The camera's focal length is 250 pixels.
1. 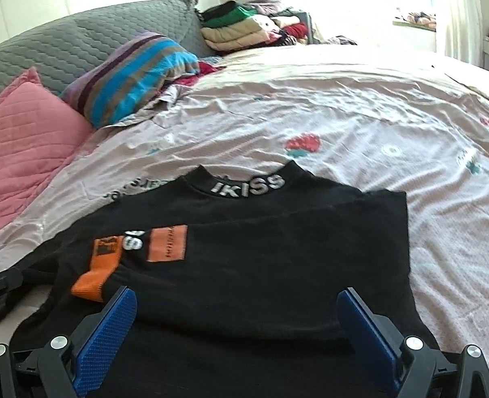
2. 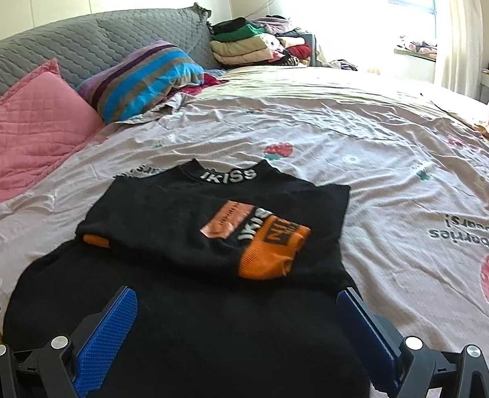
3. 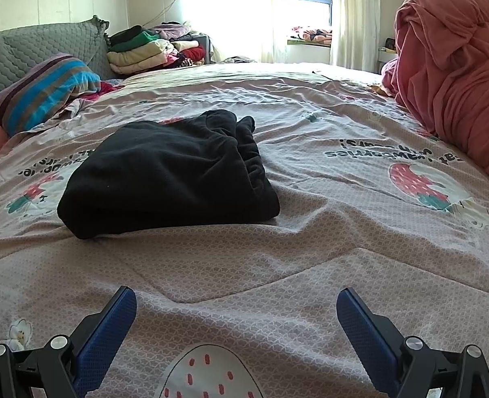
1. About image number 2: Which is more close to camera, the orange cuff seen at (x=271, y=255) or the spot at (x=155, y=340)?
spot at (x=155, y=340)
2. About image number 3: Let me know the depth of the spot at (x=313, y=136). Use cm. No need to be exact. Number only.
39
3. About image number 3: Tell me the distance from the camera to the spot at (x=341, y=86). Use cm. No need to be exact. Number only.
71
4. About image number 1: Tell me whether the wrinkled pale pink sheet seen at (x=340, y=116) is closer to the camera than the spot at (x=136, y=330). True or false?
false
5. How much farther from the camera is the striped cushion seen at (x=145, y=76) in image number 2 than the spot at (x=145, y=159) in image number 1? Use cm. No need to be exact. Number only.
40
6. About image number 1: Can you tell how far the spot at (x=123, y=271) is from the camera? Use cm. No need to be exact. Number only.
23
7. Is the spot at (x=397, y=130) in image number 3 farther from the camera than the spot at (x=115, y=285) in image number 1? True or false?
true
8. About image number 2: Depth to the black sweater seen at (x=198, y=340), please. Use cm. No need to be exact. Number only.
18
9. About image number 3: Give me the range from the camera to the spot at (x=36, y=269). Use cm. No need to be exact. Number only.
16
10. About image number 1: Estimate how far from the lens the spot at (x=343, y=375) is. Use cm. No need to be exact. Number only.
13
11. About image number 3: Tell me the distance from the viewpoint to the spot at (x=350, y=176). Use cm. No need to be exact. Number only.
28
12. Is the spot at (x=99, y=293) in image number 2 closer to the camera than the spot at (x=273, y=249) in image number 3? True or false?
false
